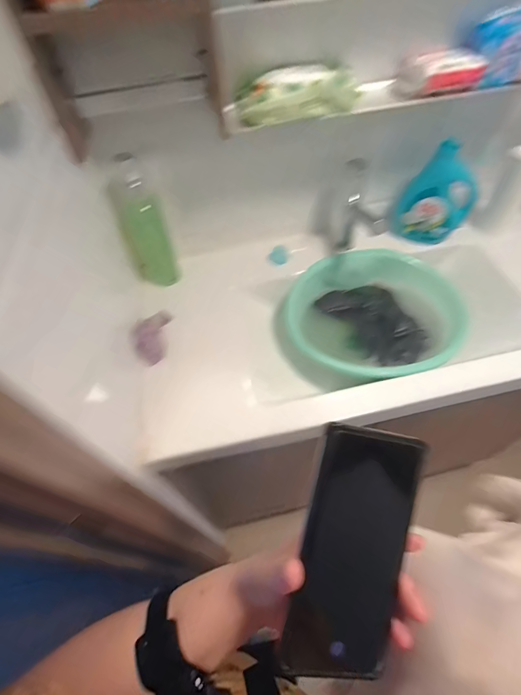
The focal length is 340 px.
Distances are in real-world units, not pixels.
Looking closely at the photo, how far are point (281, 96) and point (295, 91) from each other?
0.02 meters

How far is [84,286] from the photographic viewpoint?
0.48 m

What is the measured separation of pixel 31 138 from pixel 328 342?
69.2 cm

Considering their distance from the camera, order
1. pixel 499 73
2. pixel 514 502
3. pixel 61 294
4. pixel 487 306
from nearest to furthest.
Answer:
pixel 514 502, pixel 61 294, pixel 499 73, pixel 487 306

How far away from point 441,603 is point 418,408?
1.389ft

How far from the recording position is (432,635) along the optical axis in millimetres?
228

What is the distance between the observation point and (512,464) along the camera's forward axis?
4.699ft

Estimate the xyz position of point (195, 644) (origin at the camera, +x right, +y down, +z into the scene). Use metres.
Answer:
(-0.051, 0.236, 0.269)

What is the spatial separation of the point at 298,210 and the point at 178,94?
35.2 centimetres

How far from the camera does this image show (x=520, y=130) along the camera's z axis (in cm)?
76.6

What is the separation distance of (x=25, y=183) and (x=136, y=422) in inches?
14.97

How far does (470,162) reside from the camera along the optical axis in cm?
80.0

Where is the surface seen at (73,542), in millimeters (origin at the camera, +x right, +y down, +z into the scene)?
(-204, 212, 369)

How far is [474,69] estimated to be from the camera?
570 mm

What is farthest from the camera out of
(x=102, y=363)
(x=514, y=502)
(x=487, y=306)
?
(x=487, y=306)

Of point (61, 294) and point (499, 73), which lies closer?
point (61, 294)

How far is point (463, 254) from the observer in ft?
2.60

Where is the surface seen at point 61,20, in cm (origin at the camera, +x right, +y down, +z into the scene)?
(-26.2, -42.9, 44.4)

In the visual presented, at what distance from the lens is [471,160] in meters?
0.80

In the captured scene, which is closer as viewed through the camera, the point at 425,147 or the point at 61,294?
the point at 61,294

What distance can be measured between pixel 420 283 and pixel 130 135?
66.4 cm

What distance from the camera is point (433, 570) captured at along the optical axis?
0.24m

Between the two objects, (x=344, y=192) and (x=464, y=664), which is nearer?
(x=464, y=664)
